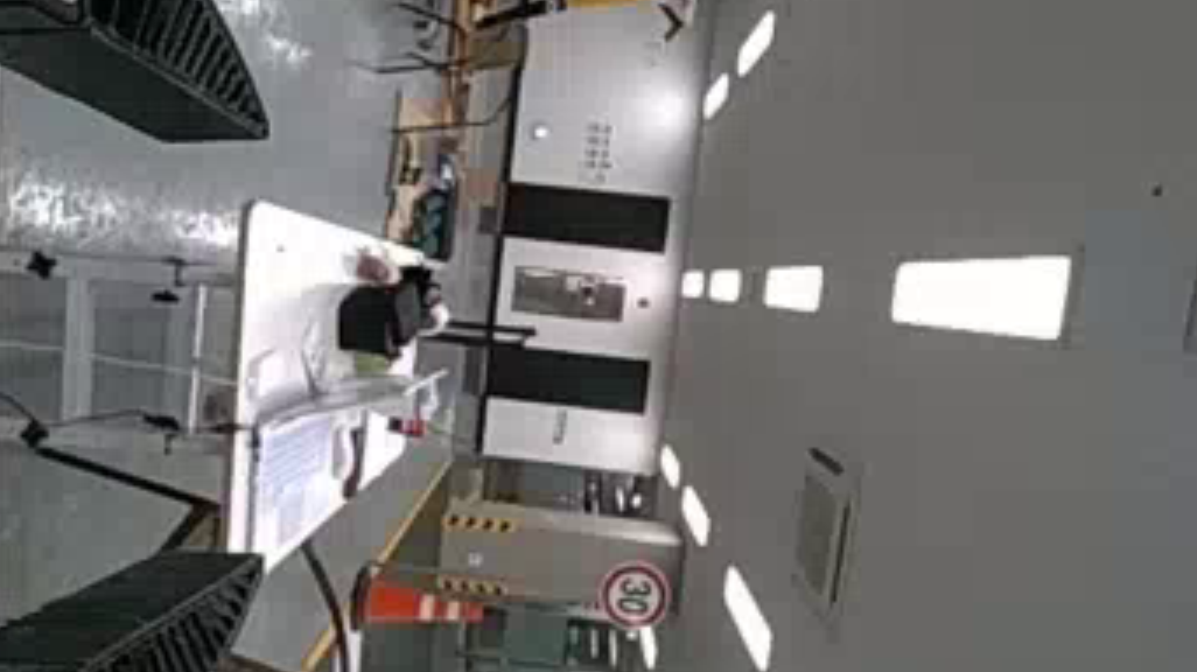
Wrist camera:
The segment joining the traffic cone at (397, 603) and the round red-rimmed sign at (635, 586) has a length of 5 ft.
